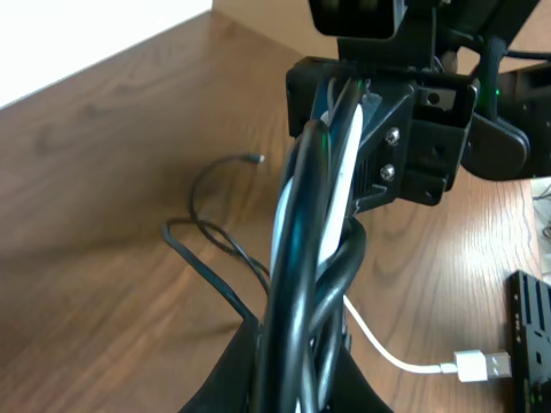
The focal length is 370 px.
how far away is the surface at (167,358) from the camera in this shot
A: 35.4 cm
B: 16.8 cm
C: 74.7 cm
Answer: A
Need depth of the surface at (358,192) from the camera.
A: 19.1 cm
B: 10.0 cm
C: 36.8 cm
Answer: A
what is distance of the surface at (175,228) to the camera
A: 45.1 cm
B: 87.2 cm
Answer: A
